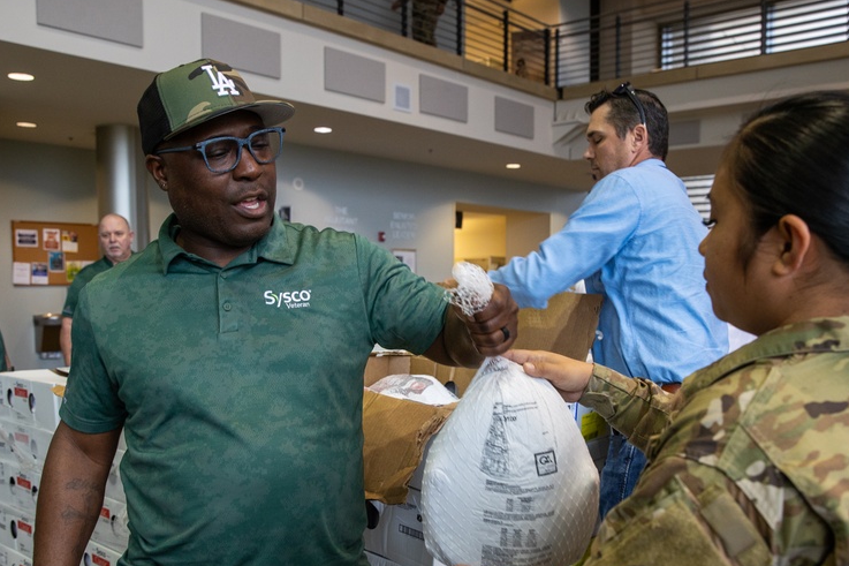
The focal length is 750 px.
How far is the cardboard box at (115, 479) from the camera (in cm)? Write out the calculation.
Edge pixels: (120, 449), (120, 502)
Physical size: about 17.2 cm
Size in pixels = 502 - 449 = 53 px
Distance from the camera = focal length * physical size / size in pixels = 750 * 17.2 / 53 = 243.4 cm
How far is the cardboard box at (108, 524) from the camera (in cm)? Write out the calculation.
Edge pixels: (122, 502), (107, 547)
Physical size: about 15.4 cm
Size in pixels = sqrt((122 - 107)^2 + (547 - 502)^2) = 47 px
Distance from the camera = focal length * physical size / size in pixels = 750 * 15.4 / 47 = 245.7 cm
